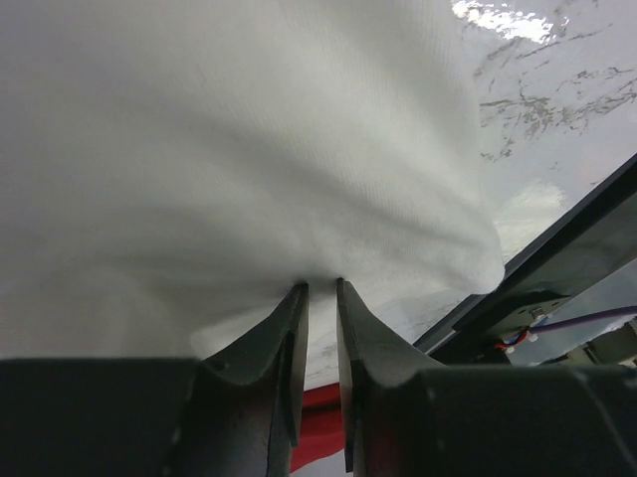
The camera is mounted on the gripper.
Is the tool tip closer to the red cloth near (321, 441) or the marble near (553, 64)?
the marble
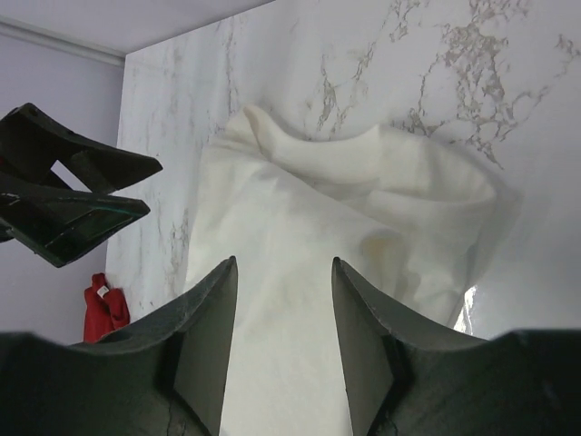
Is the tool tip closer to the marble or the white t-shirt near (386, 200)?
the white t-shirt
